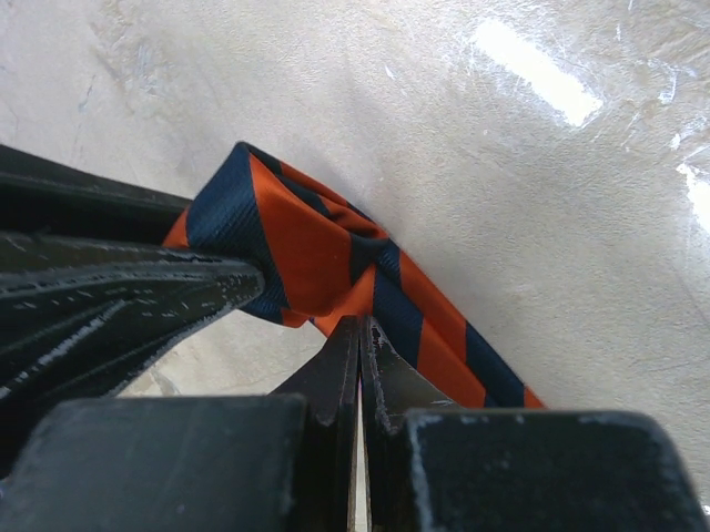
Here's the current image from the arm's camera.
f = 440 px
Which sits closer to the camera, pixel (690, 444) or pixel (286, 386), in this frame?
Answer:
Pixel (286, 386).
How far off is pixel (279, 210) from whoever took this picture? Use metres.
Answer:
0.111 m.
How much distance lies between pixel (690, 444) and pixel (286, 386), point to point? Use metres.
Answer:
0.114 m.
